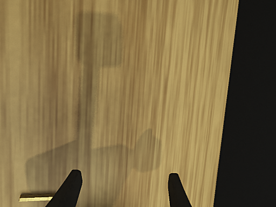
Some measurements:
Input: how should u move the fingers to reach the driver bit (side, height, depth)
A: left 0.089 metres; down 0.046 metres; forward 0.015 metres
B: right 0.089 metres; up 0.046 metres; forward 0.015 metres
C: left 0.089 metres; up 0.046 metres; forward 0.015 metres
D: right 0.089 metres; down 0.046 metres; forward 0.015 metres
Output: A
